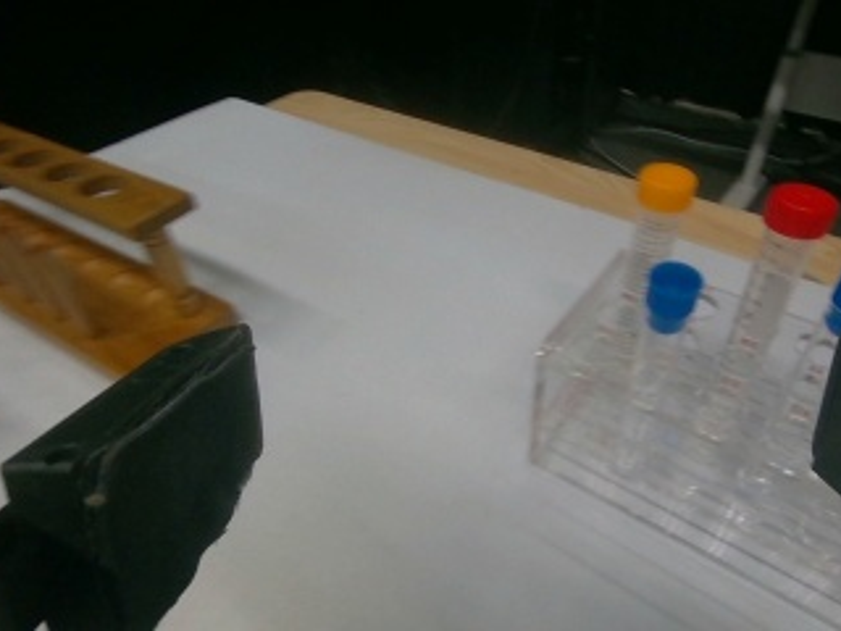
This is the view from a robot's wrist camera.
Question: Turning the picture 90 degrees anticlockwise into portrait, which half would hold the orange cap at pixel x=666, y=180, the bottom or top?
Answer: Top.

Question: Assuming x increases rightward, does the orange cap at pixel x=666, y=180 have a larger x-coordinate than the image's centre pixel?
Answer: Yes.

